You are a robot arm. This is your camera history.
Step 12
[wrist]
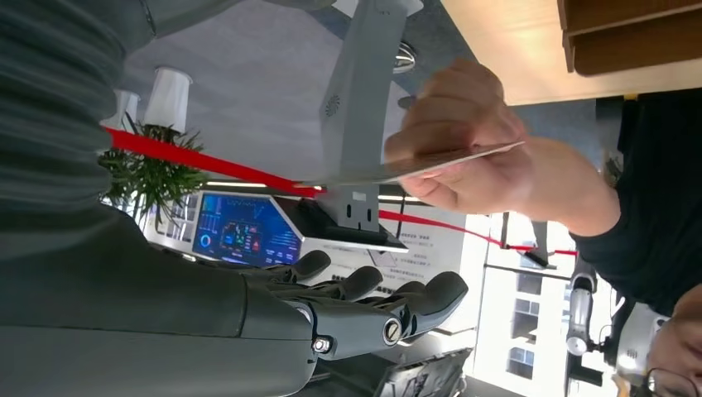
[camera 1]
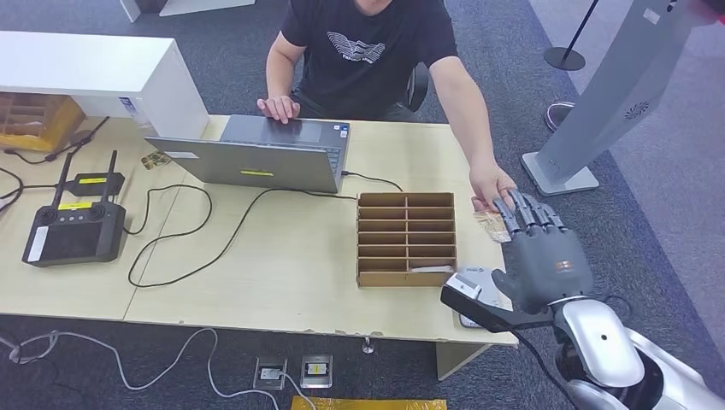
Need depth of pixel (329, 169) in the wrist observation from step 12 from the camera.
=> 1.42 meters
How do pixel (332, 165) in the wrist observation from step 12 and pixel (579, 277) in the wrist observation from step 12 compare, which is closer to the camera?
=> pixel (332, 165) in the wrist observation from step 12
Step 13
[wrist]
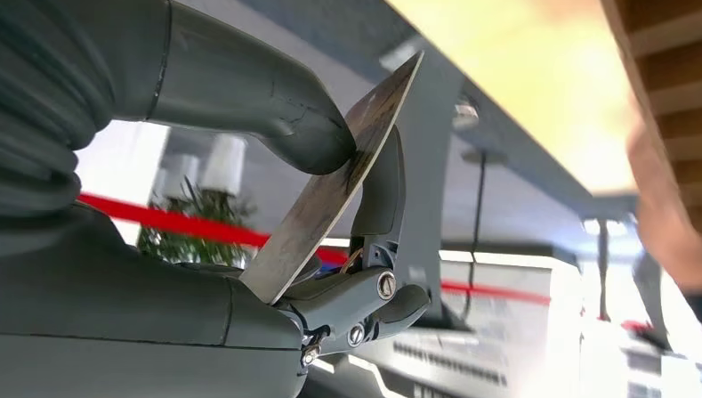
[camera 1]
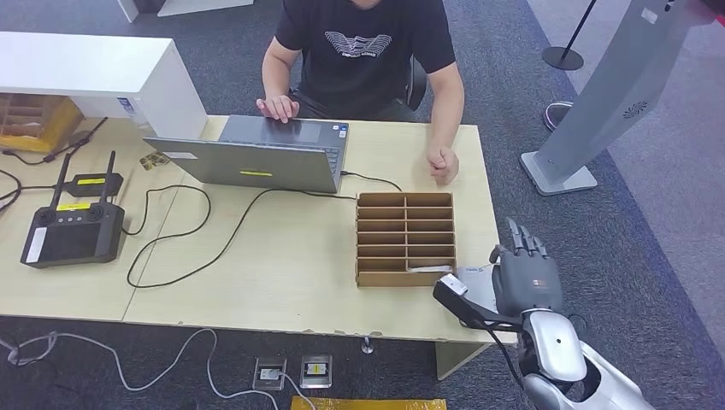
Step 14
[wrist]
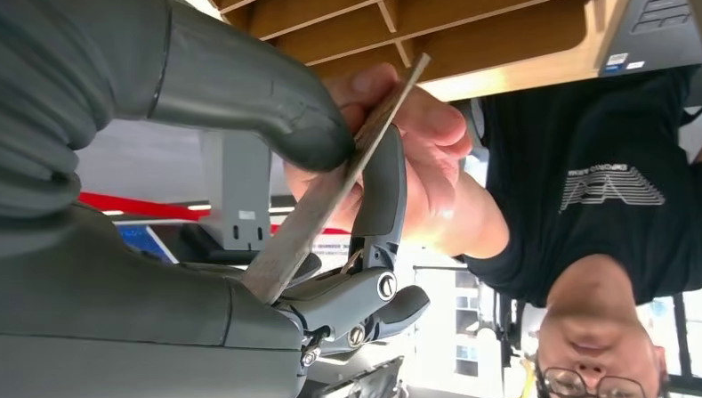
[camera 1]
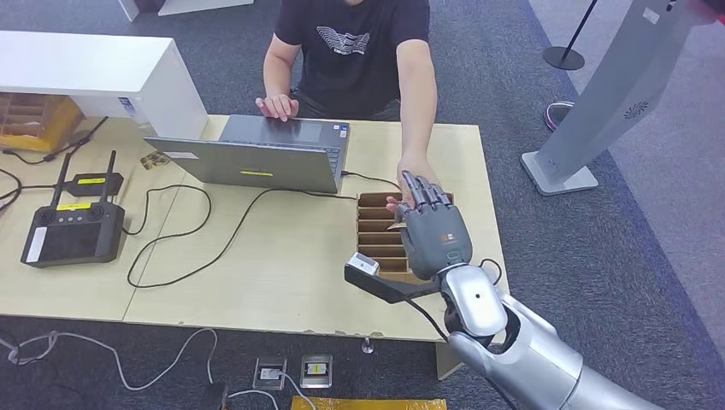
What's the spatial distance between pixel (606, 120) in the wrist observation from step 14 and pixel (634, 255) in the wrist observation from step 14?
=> 0.24 meters
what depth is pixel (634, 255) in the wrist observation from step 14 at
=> 0.62 meters
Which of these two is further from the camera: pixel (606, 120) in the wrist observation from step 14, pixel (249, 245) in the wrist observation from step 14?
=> pixel (249, 245) in the wrist observation from step 14
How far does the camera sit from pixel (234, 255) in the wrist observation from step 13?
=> 3.00 meters
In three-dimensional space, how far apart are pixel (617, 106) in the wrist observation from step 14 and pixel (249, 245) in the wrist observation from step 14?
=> 1.14 meters
